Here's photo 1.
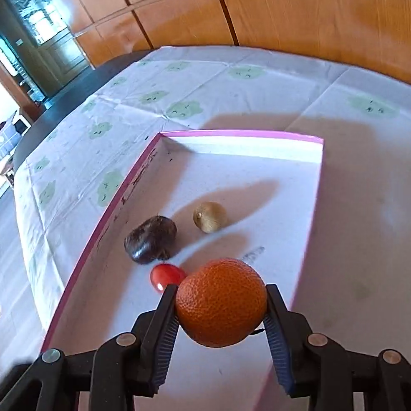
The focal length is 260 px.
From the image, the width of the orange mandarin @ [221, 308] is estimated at 3.8 cm.
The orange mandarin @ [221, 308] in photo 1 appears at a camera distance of 9.2 cm.
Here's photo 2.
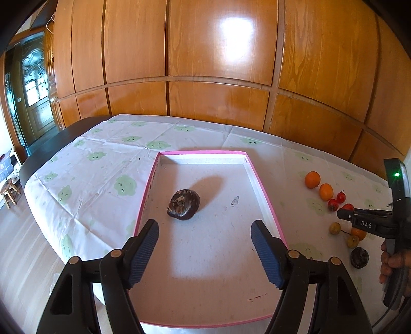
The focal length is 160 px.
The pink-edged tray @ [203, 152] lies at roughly 32.5 cm from the camera.
